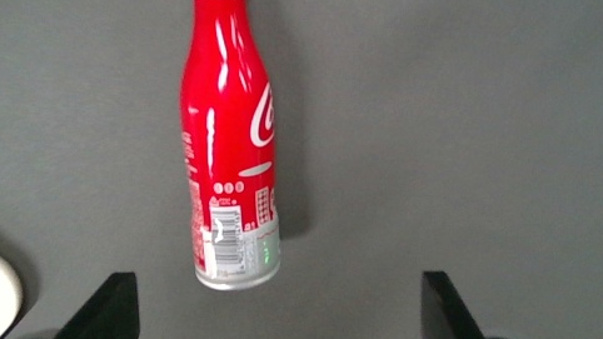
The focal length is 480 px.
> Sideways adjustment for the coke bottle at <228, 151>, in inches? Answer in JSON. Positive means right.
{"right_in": -1.2}
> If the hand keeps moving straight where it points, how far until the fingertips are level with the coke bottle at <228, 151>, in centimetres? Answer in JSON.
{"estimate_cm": 9.7}
